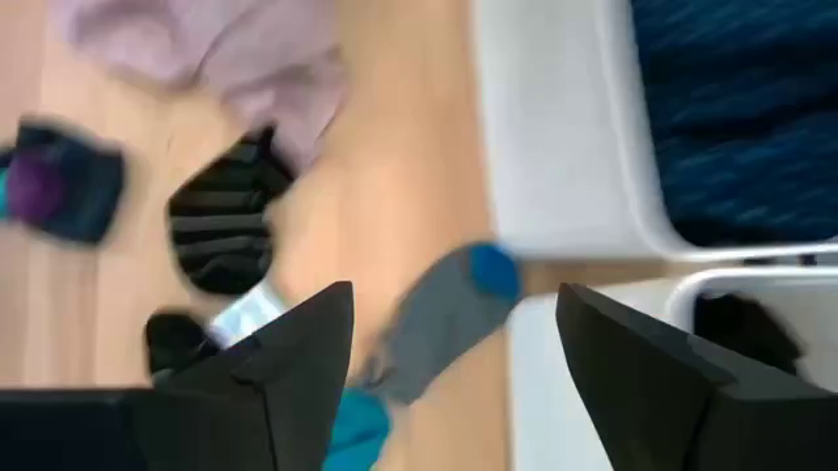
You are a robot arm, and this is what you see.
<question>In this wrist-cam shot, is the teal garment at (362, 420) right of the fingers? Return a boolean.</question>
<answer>False</answer>
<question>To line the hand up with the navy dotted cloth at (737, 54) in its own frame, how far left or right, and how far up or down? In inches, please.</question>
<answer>The gripper should go 6 inches to the right and 3 inches up.</answer>
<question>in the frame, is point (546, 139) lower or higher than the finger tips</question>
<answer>In the frame, point (546, 139) appears higher than the finger tips.</answer>
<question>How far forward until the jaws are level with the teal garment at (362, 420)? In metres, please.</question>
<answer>Close to 0.18 metres.</answer>
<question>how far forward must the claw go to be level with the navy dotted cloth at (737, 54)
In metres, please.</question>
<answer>Still 0.13 metres.</answer>
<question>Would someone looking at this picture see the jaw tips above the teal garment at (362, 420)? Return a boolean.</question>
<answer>True.</answer>
